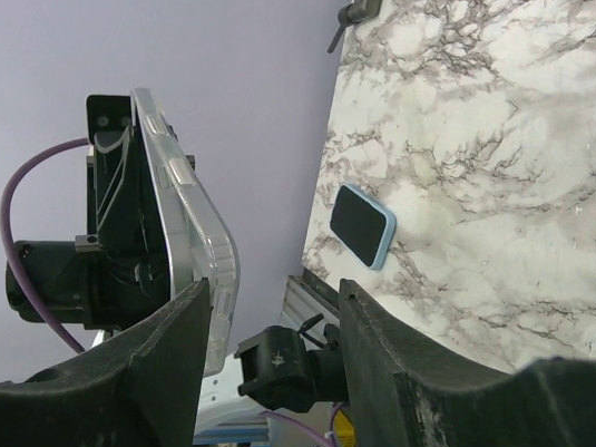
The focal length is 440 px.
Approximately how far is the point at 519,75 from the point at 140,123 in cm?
32.8

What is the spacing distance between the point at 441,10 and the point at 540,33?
0.158 m

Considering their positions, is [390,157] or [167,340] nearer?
[167,340]

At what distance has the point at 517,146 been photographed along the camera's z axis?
0.370 meters

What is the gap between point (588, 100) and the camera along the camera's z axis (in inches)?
12.47

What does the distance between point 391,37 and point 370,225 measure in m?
0.256

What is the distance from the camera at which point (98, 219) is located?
0.888 ft

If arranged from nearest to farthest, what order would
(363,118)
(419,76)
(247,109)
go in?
(419,76)
(363,118)
(247,109)

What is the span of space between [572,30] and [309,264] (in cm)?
49.9

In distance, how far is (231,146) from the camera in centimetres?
73.8

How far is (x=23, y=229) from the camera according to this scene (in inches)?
25.73

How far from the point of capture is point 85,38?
0.641 meters

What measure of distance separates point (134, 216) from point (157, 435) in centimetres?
18.2

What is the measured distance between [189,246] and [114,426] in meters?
0.085

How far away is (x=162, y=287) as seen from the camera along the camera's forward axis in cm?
32.1

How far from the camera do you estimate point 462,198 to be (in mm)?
423

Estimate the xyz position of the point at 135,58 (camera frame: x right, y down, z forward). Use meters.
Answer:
(-0.249, -0.252, 0.667)

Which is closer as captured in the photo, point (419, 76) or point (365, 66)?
point (419, 76)

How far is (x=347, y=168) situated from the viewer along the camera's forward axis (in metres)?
0.659

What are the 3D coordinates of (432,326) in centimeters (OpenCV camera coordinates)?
(13.6, 10.3, 43.8)

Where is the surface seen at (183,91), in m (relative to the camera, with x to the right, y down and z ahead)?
(-0.183, -0.210, 0.698)

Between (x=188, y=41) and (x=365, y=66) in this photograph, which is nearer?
(x=365, y=66)

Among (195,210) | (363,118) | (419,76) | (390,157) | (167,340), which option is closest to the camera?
(167,340)
